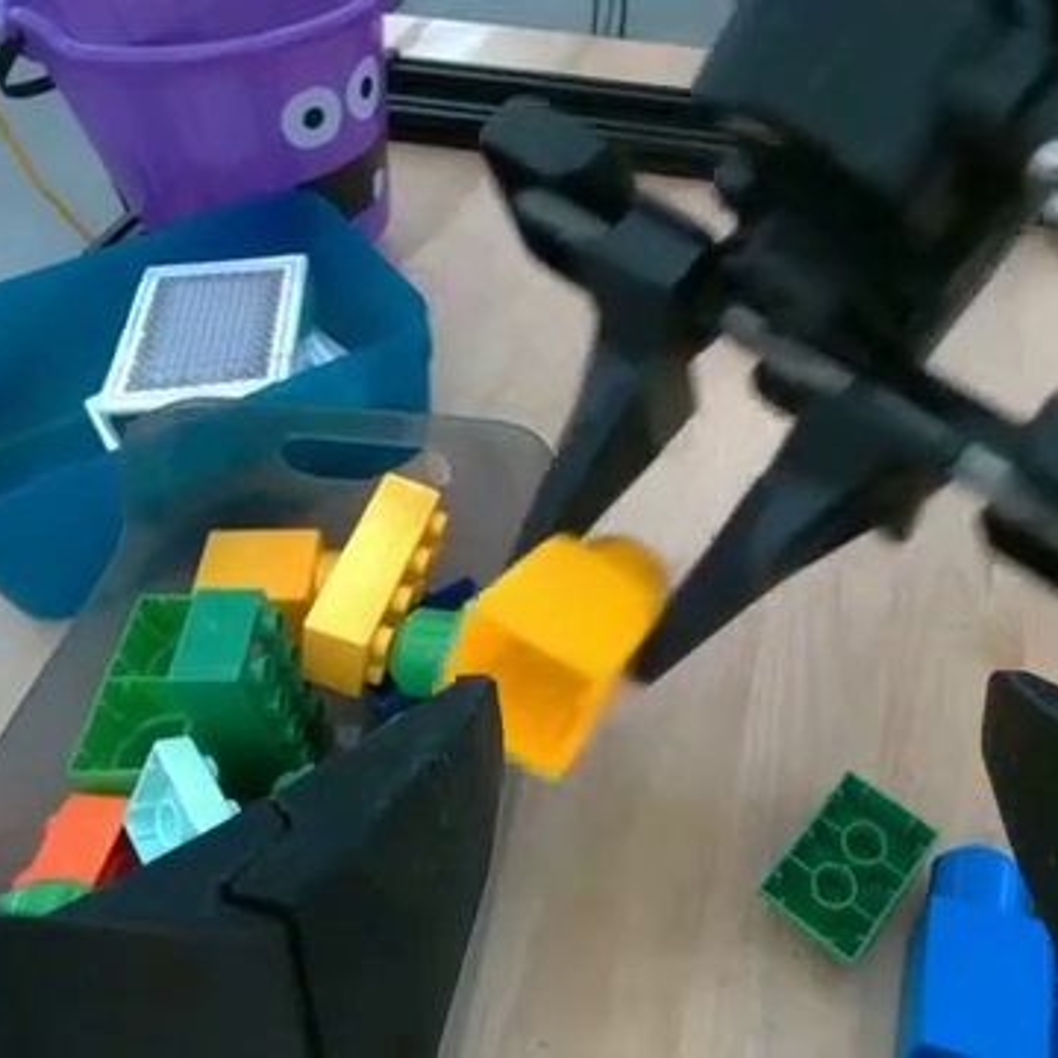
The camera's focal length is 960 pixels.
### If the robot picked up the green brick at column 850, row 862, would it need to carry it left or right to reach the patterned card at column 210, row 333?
Left.

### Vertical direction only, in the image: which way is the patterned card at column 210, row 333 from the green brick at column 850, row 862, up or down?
Up.

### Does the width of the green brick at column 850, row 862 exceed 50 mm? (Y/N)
N.

